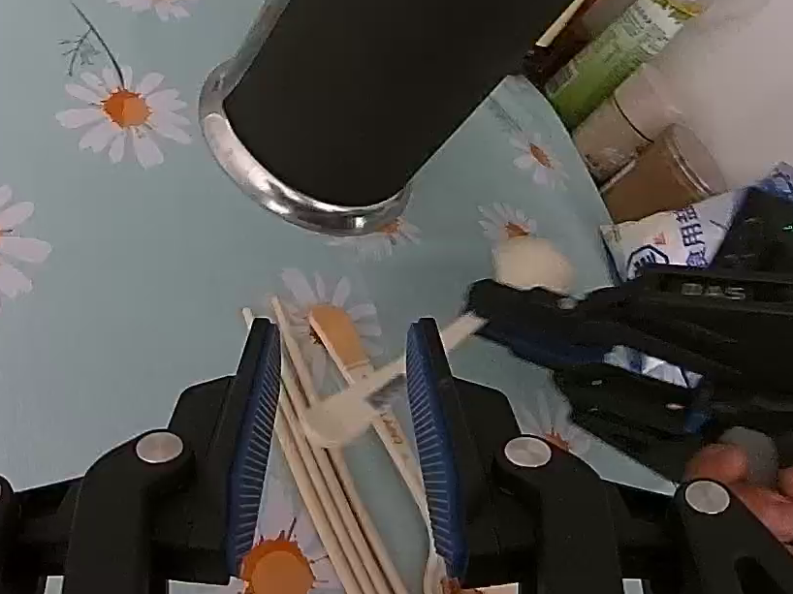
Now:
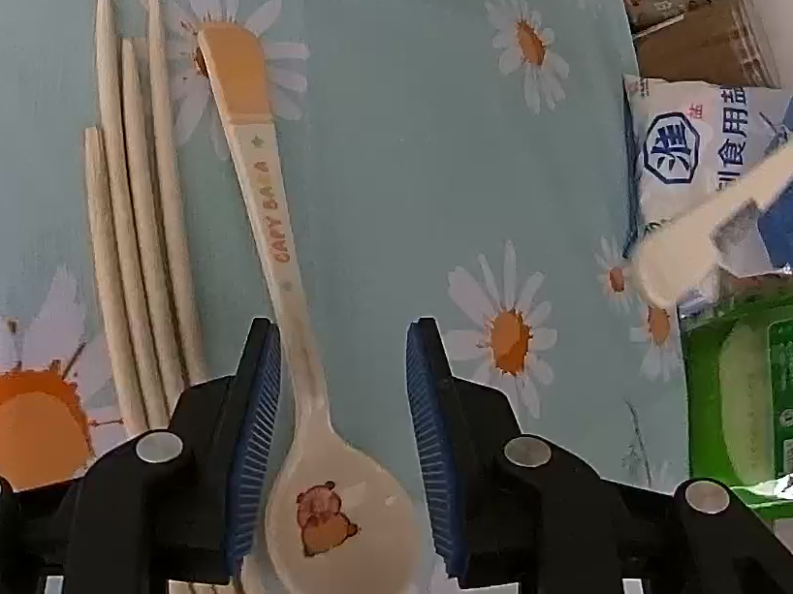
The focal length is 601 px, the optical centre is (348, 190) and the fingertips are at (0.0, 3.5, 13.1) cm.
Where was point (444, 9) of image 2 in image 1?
[452, 240]
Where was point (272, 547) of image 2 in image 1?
out of view
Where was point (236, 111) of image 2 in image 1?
[346, 361]
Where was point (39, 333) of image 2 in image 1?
[266, 516]
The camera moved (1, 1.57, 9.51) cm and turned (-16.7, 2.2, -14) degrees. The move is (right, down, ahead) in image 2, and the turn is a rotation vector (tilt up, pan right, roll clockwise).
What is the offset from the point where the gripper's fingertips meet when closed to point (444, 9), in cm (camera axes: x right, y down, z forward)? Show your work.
Match in image 1: (452, 240)
Lens distortion: too large to triangulate
Depth: about 22.3 cm
Right of the camera: about 3.7 cm
Down from the camera: about -7.0 cm
Offset = (right, down, depth) - fingertips = (3.7, -7.0, 22.3) - (0.0, 3.5, 13.1) = (3.7, -10.5, 9.2) cm
Between the fingers? no
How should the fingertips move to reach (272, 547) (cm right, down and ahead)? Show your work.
Match in image 1: out of view, so can't triangulate
Depth: about 12.2 cm
Right of the camera: about -1.8 cm
Down from the camera: about 8.4 cm
Offset = (right, down, depth) - fingertips = (-1.8, 8.4, 12.2) - (0.0, 3.5, 13.1) = (-1.8, 4.9, -0.9) cm
Between the fingers? no
